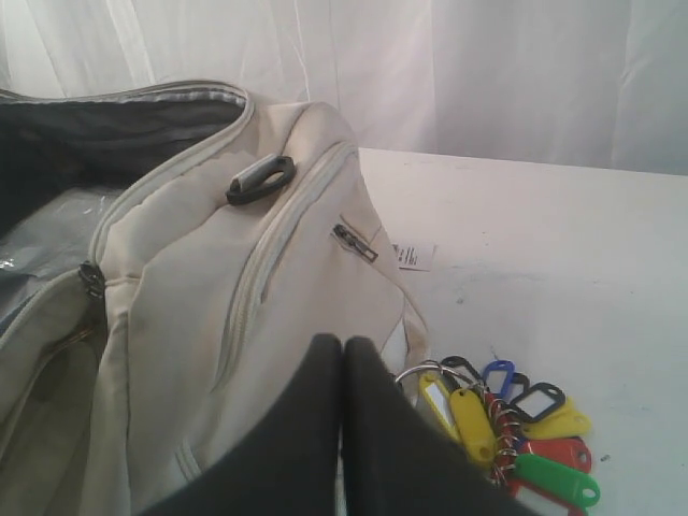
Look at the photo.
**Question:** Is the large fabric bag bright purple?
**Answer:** No, it's beige.

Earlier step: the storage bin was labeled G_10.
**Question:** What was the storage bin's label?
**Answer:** The storage bin was labeled G_10.

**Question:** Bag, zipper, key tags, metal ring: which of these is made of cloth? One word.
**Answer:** Bag

**Question:** How much distance separates the camera from the point near (x=414, y=255) in cm? Digits only.
**Answer:** 54.0

**Question:** How much distance separates the camera from the spot at pixel (x=368, y=498) in cm? Digits only.
**Answer:** 6.3

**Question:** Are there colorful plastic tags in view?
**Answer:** Yes, several.

**Question:** Compute the depth of the spot at pixel (x=229, y=99) in camera coordinates. Report lengths in cm. Digits only.
**Answer:** 40.7

